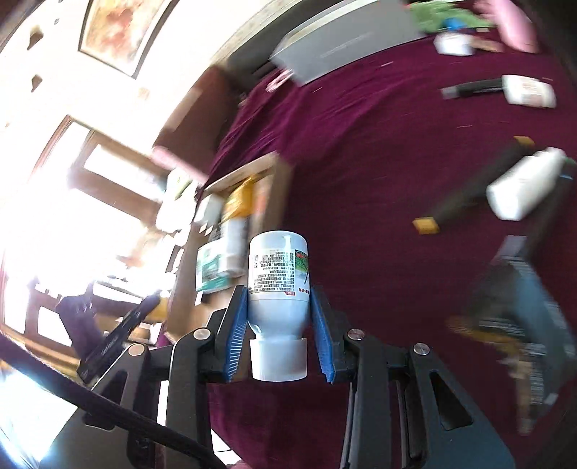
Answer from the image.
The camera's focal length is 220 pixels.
Prompt: depth from camera for the white cap located at (279, 360)
Response: 93mm.

Prompt: Estimate the camera's range to the point at (345, 346).
Response: 74mm.

Prompt: So which is further, the point at (155, 121) or the point at (388, 270)?
Response: The point at (155, 121).

Prompt: Between the point at (155, 121) and the white cap located at (279, 360), how far is it?
Response: 2853mm.

Prompt: Checking: how far is the point at (384, 168) from the point at (386, 219)?
Response: 59mm.

Prompt: What is the range offset of the point at (198, 236) behind the point at (367, 97)?
Response: 148mm.

Prompt: The point at (386, 219) — depth?
Response: 187mm.

